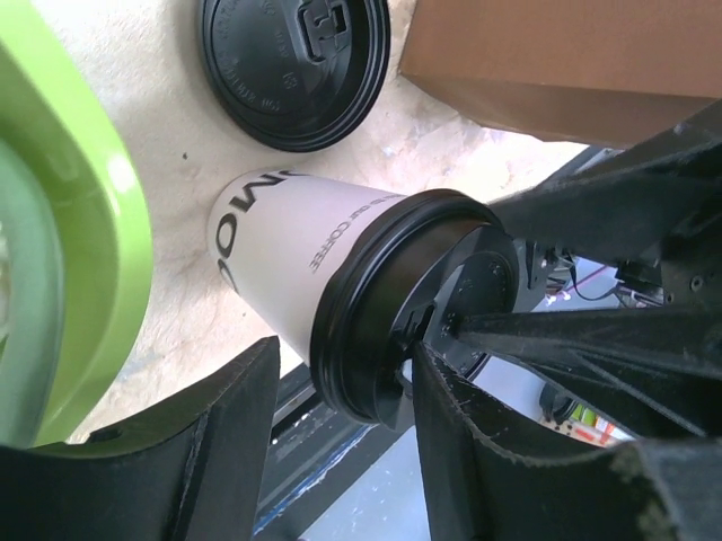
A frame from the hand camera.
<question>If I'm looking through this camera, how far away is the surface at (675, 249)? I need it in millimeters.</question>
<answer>~170mm</answer>
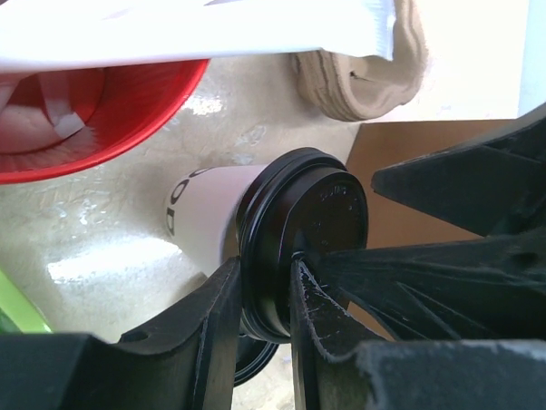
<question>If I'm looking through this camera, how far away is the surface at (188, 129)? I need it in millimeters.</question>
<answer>~255mm</answer>
